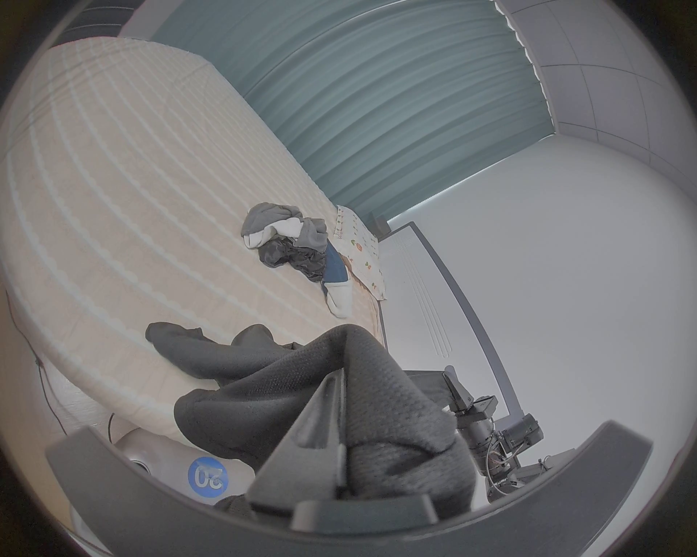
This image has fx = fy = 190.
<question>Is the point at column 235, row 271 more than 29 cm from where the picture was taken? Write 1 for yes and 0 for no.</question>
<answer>1</answer>
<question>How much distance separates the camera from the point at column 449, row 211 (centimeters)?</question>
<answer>130.9 cm.</answer>
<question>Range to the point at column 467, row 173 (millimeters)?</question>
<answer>1472 mm.</answer>
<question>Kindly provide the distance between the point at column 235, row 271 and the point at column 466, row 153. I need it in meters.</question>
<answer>2.006 m.</answer>
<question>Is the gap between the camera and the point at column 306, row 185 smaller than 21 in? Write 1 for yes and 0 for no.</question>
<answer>0</answer>
